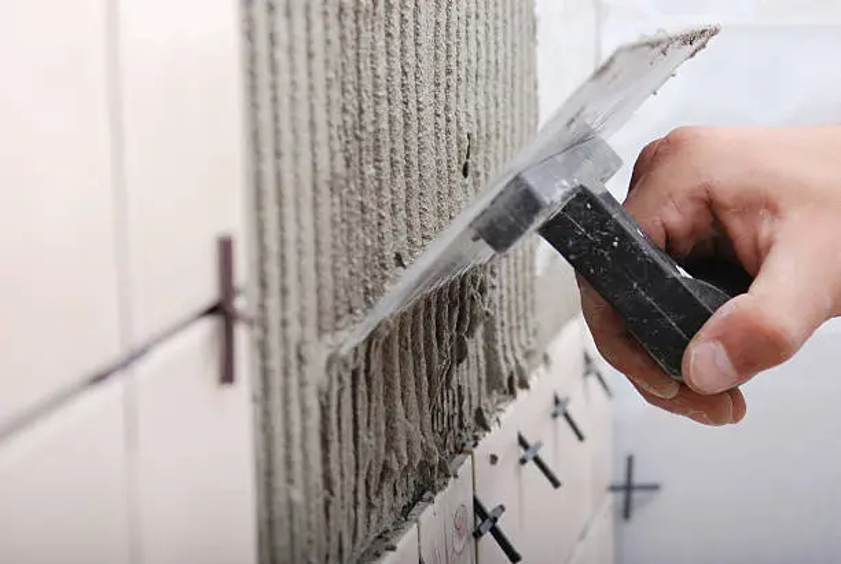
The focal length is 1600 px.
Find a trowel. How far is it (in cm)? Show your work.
Location: (584, 213)
Edges: (345, 351), (716, 32)
Size in pixels = sqrt((716 - 345)^2 + (351 - 32)^2) = 489 px
True size: about 14.9 cm
Distance = focal length * true size / size in pixels = 1600 * 14.9 / 489 = 48.8 cm
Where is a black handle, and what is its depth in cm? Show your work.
Location: (642, 274)
Edges: (559, 211), (702, 323)
Size in pixels = sqrt((702 - 559)^2 + (323 - 211)^2) = 182 px
True size: about 5.6 cm
Distance = focal length * true size / size in pixels = 1600 * 5.6 / 182 = 49.2 cm
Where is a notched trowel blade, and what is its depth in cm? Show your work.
Location: (565, 172)
Edges: (340, 351), (716, 26)
Size in pixels = sqrt((716 - 340)^2 + (351 - 26)^2) = 497 px
True size: about 14.3 cm
Distance = focal length * true size / size in pixels = 1600 * 14.3 / 497 = 46.0 cm
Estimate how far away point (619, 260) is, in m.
0.491
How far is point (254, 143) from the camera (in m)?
0.428
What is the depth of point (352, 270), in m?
0.489
